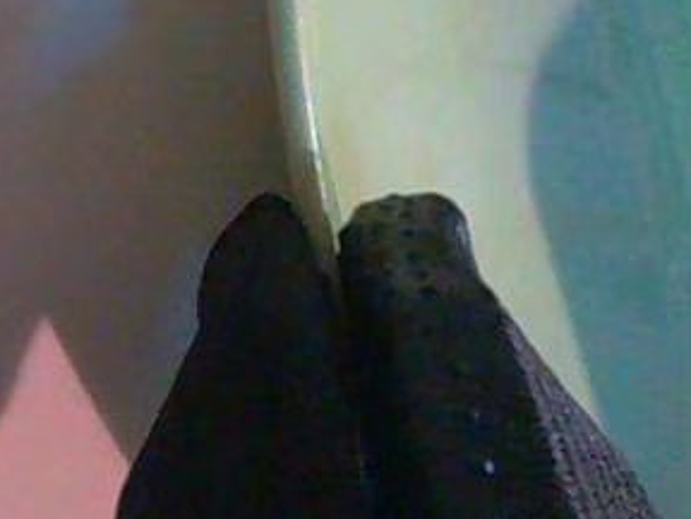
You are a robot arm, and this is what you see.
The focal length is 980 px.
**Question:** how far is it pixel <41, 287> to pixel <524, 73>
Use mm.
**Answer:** They're about 121 mm apart.

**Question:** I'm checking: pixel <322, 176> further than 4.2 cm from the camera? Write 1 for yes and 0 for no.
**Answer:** 1

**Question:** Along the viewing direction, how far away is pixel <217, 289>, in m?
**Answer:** Close to 0.081 m.

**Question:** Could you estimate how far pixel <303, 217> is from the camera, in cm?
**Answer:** About 9.2 cm from the camera.

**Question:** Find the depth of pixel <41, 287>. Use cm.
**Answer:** Roughly 10.5 cm.

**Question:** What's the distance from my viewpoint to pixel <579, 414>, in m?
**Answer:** I'd estimate 0.072 m.

